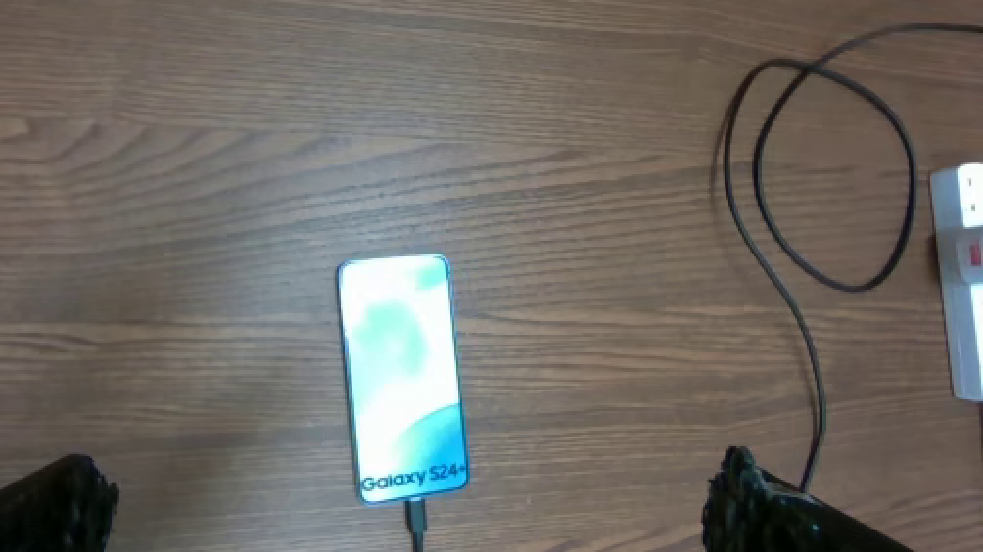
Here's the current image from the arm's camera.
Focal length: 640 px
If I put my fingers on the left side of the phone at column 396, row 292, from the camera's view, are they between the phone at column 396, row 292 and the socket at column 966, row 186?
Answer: no
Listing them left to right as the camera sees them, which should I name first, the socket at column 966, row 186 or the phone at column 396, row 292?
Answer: the phone
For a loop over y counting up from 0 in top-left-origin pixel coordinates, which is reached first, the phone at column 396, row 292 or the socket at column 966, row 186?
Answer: the socket
